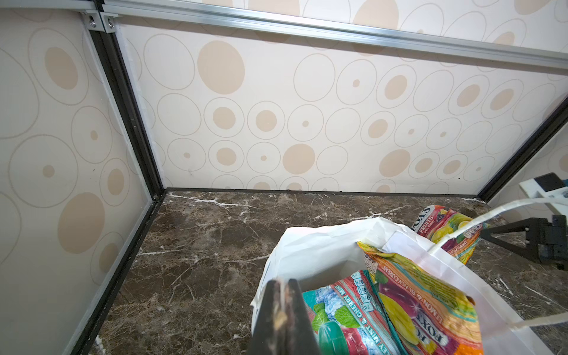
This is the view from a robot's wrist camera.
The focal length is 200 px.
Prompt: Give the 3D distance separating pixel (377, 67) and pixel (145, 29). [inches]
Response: The distance is about 20.5 in.

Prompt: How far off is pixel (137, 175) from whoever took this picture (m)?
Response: Estimated at 0.547 m.

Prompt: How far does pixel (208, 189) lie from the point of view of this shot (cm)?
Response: Depth: 63.9 cm.

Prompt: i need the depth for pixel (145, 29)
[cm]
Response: Around 40.1 cm.

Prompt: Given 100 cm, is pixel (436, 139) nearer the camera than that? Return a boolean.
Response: true

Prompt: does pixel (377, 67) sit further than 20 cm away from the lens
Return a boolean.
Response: true

